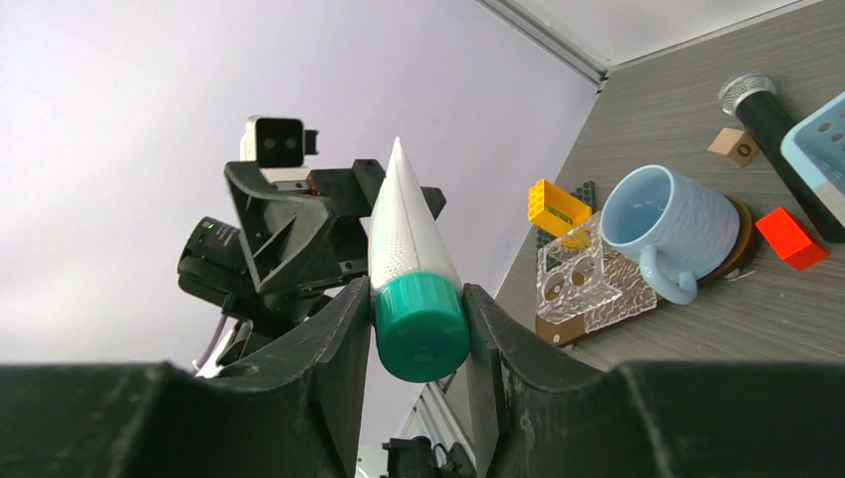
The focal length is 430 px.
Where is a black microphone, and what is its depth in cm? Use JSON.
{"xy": [746, 94], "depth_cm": 45.5}
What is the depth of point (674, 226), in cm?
39.1
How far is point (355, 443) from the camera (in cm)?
11.3
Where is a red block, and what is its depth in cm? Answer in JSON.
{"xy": [793, 244], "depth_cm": 36.4}
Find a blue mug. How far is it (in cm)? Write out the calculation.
Location: (670, 221)
Edges: (616, 186), (717, 266)
Span in the image = sqrt((717 - 616)**2 + (266 - 186)**2) = 129 px
Actual span ~ 12.5 cm
Depth = focal length * actual span / span in the image = 430 * 12.5 / 129 = 41.7 cm
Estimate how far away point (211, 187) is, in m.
0.76
